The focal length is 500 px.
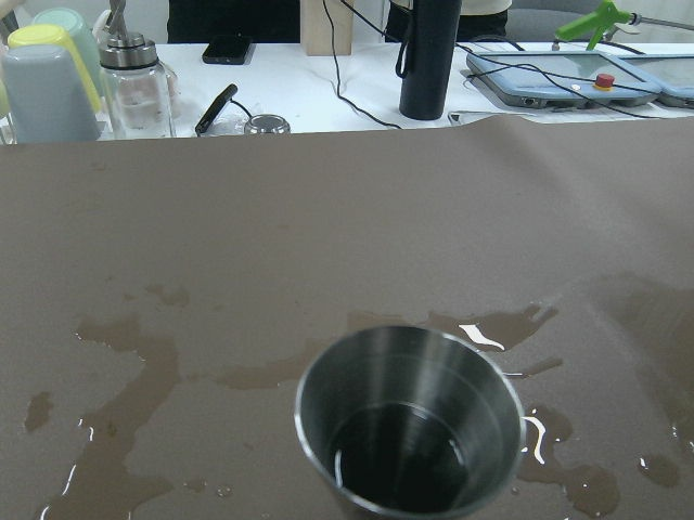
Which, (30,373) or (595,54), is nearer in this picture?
(30,373)

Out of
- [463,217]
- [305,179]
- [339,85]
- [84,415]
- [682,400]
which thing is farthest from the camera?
[339,85]

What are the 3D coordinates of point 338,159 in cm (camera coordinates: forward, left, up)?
(44.4, 0.8, 9.1)

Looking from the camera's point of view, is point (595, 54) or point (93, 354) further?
point (595, 54)

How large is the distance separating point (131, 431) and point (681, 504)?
0.240m

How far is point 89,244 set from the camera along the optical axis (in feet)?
1.082

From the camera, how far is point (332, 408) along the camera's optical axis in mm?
126

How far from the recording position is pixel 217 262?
322 mm

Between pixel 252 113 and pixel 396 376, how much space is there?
2.329 ft

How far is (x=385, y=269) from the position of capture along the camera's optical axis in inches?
12.87

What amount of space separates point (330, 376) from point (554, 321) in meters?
0.216

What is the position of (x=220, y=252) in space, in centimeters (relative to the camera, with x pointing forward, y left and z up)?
(33.0, 8.3, 0.7)

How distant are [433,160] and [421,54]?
0.351m

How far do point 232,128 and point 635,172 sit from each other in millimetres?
502

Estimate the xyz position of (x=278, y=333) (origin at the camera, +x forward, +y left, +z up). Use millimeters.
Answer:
(277, 38, -39)

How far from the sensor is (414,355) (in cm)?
12.7

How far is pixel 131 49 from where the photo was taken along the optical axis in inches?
18.02

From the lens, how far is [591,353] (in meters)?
0.278

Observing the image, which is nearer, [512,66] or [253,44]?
[512,66]

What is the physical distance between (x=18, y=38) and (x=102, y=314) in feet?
1.207

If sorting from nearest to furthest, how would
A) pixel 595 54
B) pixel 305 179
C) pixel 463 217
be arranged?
pixel 463 217
pixel 305 179
pixel 595 54

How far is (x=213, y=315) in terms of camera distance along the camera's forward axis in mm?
285

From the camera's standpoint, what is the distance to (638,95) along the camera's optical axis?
33.90 inches
